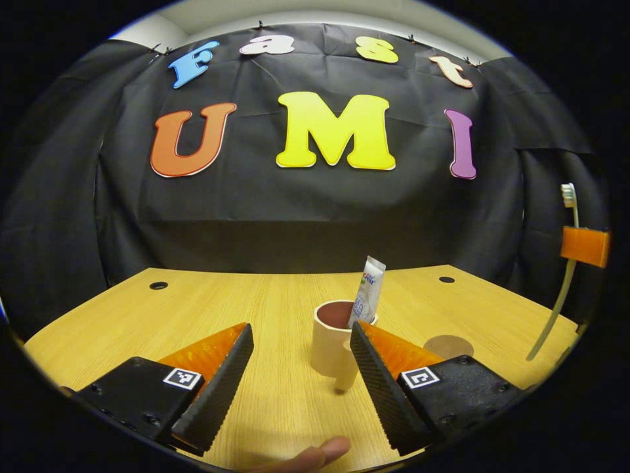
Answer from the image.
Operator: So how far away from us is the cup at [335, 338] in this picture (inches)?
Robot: 7.1 inches
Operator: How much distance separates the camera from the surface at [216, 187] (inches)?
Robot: 19.6 inches
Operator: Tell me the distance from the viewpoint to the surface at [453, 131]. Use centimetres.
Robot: 52.5 centimetres
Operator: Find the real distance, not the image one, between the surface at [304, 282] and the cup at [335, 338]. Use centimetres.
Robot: 32.6 centimetres
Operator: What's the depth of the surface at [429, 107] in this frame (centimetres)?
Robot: 52.0 centimetres
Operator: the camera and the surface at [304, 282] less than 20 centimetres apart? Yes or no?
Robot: No
